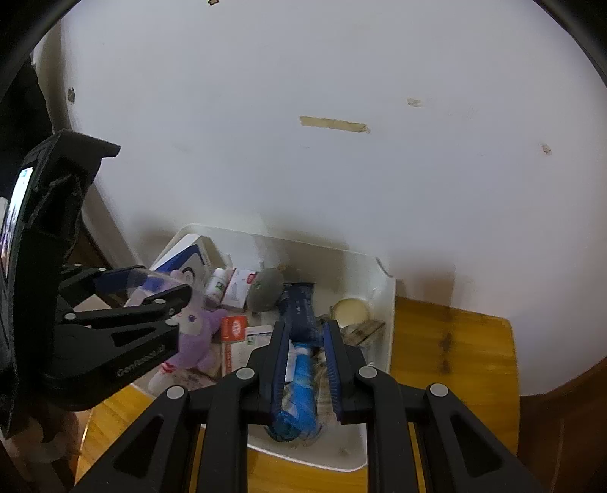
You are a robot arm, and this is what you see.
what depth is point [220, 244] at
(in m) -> 0.336 m
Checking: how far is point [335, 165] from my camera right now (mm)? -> 219 mm
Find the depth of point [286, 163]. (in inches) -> 9.1 in
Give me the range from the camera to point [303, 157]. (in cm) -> 22.1 cm
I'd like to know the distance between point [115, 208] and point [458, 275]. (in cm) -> 63.6 cm
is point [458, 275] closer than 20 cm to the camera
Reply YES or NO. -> NO
